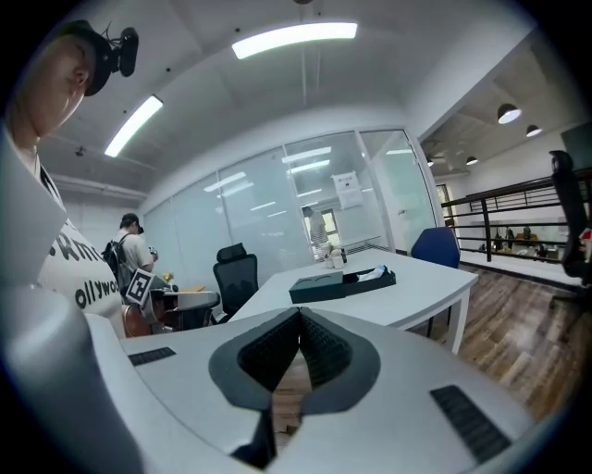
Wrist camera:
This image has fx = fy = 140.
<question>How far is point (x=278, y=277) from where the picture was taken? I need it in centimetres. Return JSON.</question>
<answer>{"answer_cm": 115.8}</answer>
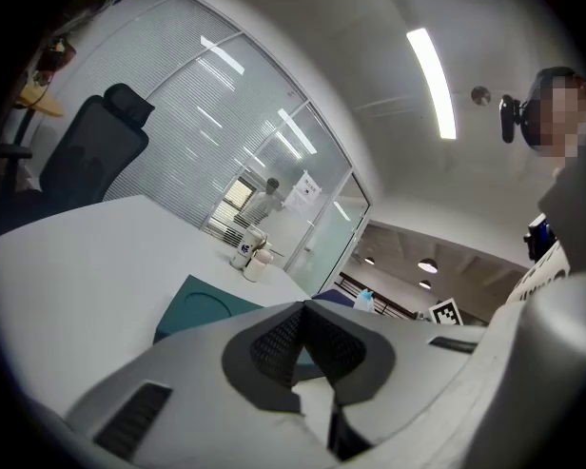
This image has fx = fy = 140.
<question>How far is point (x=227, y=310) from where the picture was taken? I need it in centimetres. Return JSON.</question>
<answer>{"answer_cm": 21.8}</answer>
